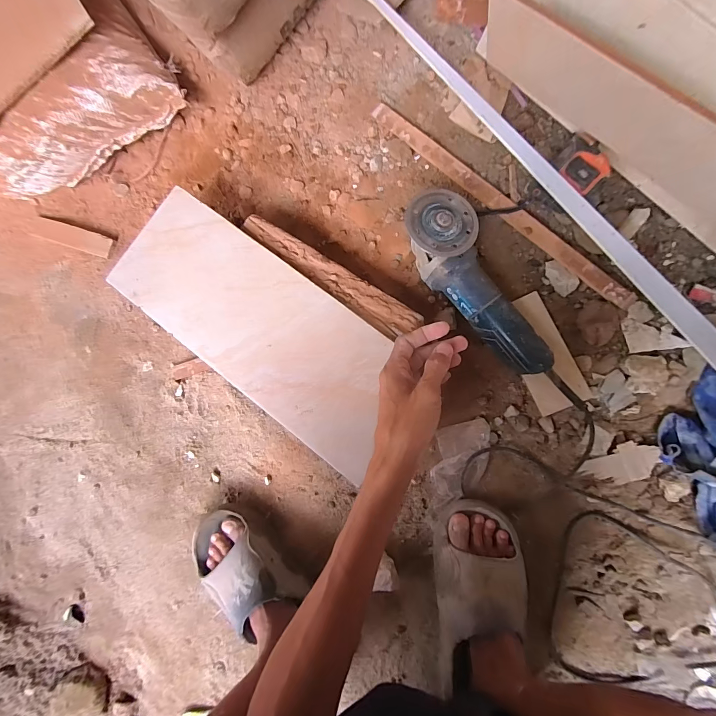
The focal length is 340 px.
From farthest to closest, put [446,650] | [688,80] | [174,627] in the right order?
[174,627] > [446,650] > [688,80]

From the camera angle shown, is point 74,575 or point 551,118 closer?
point 551,118

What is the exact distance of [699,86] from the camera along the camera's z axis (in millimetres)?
401

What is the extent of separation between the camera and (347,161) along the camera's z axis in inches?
22.88

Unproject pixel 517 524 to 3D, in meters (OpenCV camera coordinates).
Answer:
(0.247, 0.257, 0.528)

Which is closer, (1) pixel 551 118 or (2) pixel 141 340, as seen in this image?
(1) pixel 551 118

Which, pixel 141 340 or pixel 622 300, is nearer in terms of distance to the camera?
pixel 622 300

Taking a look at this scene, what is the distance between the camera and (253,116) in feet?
1.990

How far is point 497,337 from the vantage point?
1.575ft

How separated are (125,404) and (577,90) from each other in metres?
0.844

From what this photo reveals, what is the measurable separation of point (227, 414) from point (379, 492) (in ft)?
1.219

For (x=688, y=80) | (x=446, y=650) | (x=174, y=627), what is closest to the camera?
(x=688, y=80)

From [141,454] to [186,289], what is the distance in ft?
1.041

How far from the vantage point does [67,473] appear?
629 mm

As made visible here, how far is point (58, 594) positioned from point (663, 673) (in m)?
0.975

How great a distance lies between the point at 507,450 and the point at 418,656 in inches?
13.59

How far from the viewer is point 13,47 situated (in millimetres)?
504

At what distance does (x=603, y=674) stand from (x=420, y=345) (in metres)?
0.588

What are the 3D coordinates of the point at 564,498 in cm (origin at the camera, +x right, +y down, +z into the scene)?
(31.1, 21.1, 51.5)

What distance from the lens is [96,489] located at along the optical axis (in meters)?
0.612

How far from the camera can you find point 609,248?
47.5 cm

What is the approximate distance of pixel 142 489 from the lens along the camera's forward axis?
598 mm

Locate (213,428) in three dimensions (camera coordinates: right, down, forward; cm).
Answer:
(-25.0, 12.2, 59.3)
